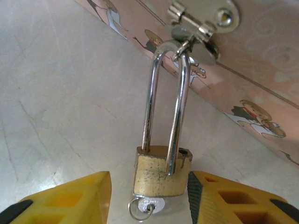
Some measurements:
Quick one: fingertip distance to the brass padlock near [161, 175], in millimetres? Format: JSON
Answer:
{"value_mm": 7}
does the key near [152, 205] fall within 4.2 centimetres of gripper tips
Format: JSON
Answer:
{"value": true}
